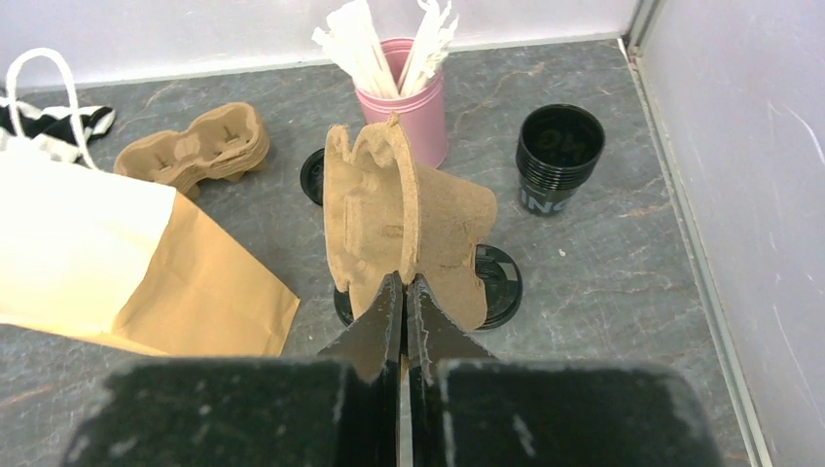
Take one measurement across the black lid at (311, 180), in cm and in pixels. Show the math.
Actual span ≈ 6.9 cm
Edges: (311, 199), (313, 153)
Span in pixels = sqrt((313 - 311)^2 + (199 - 153)^2) = 46 px
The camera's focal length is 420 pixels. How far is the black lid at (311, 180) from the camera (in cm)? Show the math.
Distance = focal length * actual span / span in pixels = 420 * 6.9 / 46 = 63.0 cm
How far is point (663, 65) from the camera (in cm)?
62.0
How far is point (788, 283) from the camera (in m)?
0.407
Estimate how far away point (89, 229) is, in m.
0.290
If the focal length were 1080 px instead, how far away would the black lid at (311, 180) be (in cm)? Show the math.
Distance = focal length * actual span / span in pixels = 1080 * 6.9 / 46 = 162.0 cm
